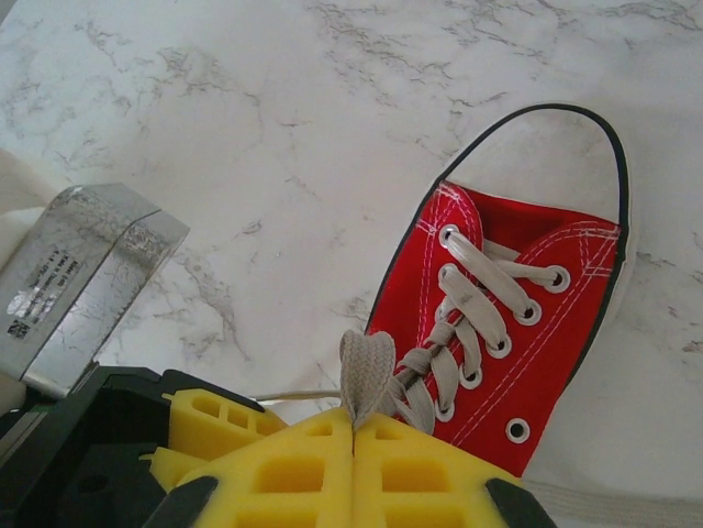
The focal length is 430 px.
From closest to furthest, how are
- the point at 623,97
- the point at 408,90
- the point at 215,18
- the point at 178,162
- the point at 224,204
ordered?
the point at 623,97, the point at 408,90, the point at 224,204, the point at 178,162, the point at 215,18

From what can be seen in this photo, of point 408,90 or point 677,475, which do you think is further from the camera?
point 408,90

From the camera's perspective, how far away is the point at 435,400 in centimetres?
14.9

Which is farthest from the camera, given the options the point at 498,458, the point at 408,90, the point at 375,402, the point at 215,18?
the point at 215,18

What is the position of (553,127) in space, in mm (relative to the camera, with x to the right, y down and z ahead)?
(99, -69, 211)

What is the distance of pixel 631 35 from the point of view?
0.21 m

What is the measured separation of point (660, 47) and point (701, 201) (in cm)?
8.0

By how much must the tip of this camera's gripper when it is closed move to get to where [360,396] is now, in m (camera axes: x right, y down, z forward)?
(0.001, -0.009, -0.003)

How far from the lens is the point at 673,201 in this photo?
182 millimetres

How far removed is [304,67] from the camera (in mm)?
285

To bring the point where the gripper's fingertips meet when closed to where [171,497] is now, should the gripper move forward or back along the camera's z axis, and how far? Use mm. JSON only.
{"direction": "back", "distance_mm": 33}

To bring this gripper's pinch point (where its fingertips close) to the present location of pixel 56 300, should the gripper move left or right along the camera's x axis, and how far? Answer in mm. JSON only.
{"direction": "left", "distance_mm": 66}

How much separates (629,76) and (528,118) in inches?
1.88

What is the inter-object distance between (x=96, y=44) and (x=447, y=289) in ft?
1.36

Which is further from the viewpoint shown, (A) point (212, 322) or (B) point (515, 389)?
(A) point (212, 322)

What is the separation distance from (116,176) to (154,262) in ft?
0.89

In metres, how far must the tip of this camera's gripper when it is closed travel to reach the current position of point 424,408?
0.06

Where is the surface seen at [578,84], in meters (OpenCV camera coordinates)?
(0.113, -0.091, 0.212)

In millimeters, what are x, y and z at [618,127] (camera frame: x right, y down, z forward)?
(125, -65, 199)

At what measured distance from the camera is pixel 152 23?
36.8 cm

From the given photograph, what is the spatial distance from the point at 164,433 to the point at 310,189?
15.9 cm

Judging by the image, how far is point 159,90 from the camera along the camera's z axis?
33.7cm

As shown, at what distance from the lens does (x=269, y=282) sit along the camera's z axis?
24.7 centimetres

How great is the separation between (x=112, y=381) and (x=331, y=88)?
0.692 feet

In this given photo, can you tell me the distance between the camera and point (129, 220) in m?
0.10

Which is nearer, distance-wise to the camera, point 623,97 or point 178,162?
point 623,97

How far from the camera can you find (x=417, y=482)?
0.07 meters
